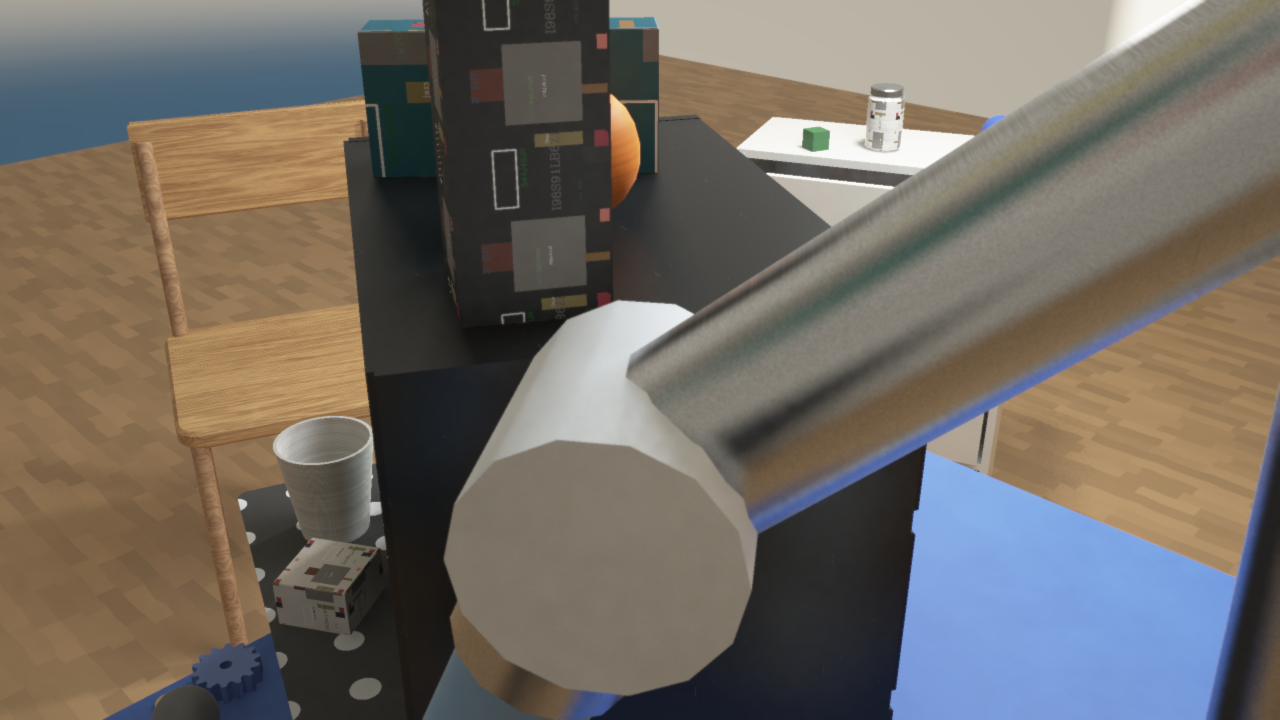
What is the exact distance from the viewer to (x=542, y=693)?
0.346 meters

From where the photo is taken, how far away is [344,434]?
3.295 ft

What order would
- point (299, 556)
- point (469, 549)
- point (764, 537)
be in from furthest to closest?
point (299, 556)
point (764, 537)
point (469, 549)

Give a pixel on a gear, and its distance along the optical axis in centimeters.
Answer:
(228, 672), 81.6 centimeters

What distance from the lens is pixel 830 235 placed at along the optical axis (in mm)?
302

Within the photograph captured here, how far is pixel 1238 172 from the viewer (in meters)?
0.250

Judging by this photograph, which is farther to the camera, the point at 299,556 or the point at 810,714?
the point at 299,556

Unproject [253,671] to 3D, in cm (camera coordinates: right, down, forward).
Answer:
(-27.9, 22.5, 82.3)

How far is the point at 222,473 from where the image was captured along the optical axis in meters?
2.525

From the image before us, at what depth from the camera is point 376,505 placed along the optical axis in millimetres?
1035

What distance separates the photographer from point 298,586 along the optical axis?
0.864 meters

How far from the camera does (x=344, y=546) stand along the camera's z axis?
910mm

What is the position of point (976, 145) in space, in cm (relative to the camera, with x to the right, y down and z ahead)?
(8.4, -5.4, 28.5)

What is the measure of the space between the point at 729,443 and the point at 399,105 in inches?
17.70

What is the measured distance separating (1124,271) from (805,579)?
0.325 metres

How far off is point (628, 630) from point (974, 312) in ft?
0.410

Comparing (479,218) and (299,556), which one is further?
(299,556)

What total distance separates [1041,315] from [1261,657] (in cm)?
13.8

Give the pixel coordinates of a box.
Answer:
(329,586)
